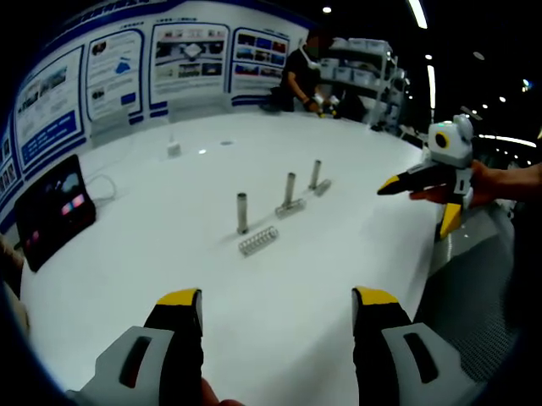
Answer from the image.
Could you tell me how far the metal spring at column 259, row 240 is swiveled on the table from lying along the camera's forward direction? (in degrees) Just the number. 44
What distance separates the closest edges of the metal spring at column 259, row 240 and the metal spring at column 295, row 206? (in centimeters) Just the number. 3
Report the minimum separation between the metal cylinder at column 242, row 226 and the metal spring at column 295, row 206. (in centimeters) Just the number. 5
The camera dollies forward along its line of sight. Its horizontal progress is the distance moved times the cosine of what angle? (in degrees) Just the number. 36
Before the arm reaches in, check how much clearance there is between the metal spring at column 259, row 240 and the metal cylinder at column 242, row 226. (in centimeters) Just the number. 1
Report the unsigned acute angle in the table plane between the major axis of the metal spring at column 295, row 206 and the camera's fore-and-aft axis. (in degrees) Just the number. 48
